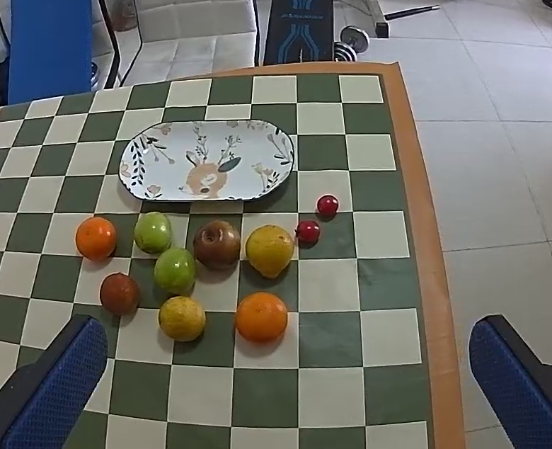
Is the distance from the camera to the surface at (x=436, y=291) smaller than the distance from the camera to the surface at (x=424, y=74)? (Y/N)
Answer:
Y
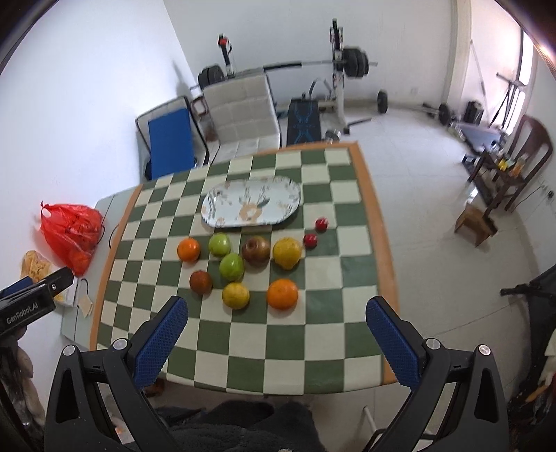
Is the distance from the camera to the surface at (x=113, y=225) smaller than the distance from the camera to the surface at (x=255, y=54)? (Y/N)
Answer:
Y
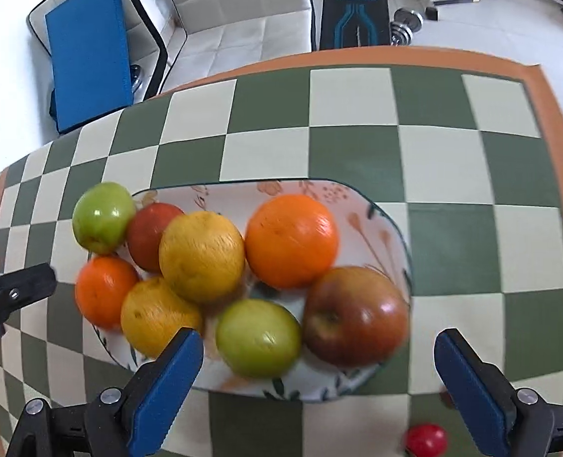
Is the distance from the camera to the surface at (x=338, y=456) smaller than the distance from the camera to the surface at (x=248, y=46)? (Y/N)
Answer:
Y
